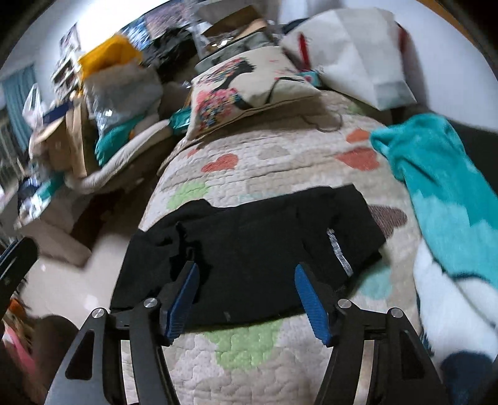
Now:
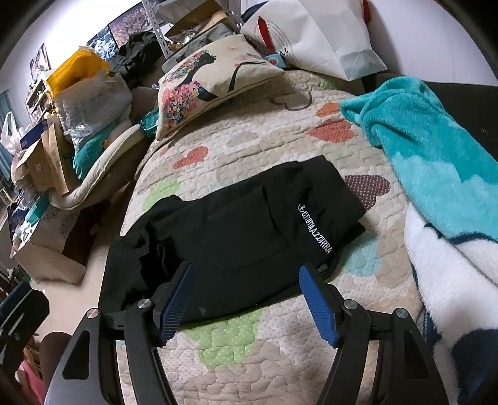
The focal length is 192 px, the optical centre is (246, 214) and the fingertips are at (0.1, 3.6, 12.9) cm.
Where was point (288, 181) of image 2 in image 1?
[321, 205]
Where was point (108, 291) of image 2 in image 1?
[124, 286]
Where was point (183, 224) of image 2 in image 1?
[213, 230]
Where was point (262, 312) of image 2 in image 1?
[283, 322]
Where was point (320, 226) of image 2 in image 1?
[345, 251]
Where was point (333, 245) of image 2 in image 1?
[354, 269]
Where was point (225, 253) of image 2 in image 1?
[253, 263]
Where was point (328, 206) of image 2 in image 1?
[353, 233]
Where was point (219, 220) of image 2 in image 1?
[250, 231]
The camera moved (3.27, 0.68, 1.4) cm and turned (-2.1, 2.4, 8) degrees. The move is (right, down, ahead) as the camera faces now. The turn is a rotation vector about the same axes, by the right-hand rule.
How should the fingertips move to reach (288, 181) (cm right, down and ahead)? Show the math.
In image 1: (321, 205)
Lens distortion: too large to triangulate
Depth by eye ≈ 22.4 cm
Right of the camera ≈ 5.0 cm
Down from the camera ≈ -4.0 cm
From the fingertips = (right, down, depth) - fingertips = (5.0, -4.0, 22.4) - (0.1, 3.6, 12.9) = (4.9, -7.6, 9.5) cm
Between the fingers? no
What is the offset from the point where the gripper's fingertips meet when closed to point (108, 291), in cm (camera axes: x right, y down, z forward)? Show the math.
In image 1: (124, 286)
Lens distortion: too large to triangulate
Depth by eye ≈ 21.9 cm
Right of the camera ≈ -21.1 cm
Down from the camera ≈ 11.7 cm
From the fingertips = (right, down, depth) - fingertips = (-21.1, 11.7, 21.9) - (0.1, 3.6, 12.9) = (-21.2, 8.1, 9.0) cm
Between the fingers? no
